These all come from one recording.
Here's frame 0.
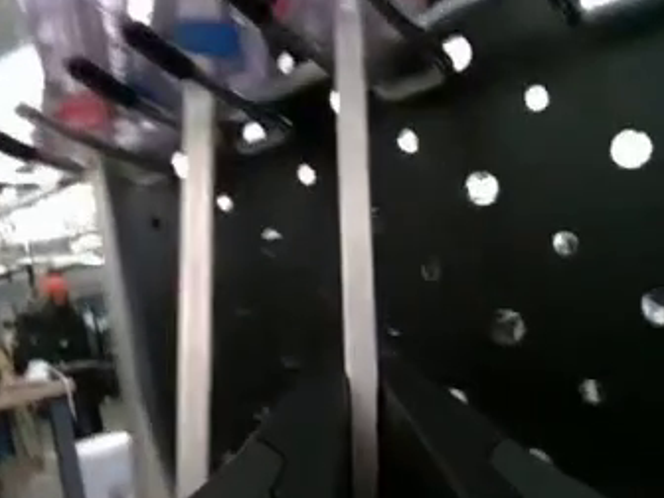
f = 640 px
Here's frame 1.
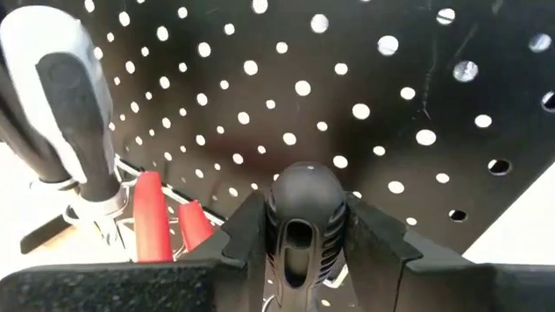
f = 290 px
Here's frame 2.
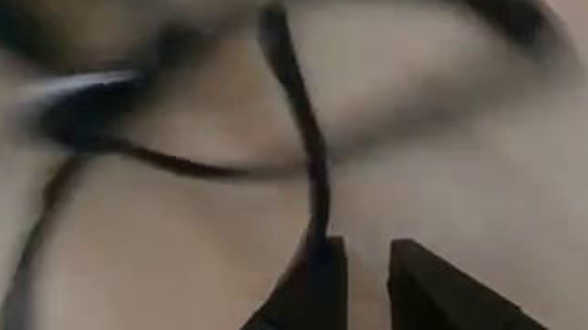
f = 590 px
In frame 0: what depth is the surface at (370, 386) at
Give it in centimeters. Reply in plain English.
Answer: The distance from the camera to the surface at (370, 386) is 9.5 cm.
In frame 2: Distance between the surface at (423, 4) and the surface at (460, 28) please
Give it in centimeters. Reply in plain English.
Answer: In the real scene, the surface at (423, 4) and the surface at (460, 28) are separated by 1.0 cm, point to point.
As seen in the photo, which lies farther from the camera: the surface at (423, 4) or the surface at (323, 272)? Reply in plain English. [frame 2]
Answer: When the surface at (423, 4) and the surface at (323, 272) are compared by camera distance, the farther is the surface at (423, 4).
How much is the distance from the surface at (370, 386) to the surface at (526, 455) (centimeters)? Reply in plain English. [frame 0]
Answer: The straight-line distance between the surface at (370, 386) and the surface at (526, 455) is 2.9 cm.
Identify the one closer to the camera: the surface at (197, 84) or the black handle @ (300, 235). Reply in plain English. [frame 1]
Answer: The surface at (197, 84) and the black handle @ (300, 235) differ in depth, and the closer of them is the black handle @ (300, 235).
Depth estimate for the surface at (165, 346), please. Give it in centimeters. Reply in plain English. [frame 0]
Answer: The surface at (165, 346) has a depth from the camera of 14.9 cm.
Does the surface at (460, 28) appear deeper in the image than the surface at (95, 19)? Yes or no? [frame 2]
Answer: no
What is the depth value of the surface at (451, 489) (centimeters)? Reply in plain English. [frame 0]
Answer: From the lens, the surface at (451, 489) is about 6.6 cm away.
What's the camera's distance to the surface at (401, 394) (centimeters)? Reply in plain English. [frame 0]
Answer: The z-distance from the camera to the surface at (401, 394) is 8.8 cm.
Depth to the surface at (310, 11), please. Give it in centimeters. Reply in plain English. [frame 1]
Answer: In camera coordinates, the surface at (310, 11) has a depth of 10.2 cm.
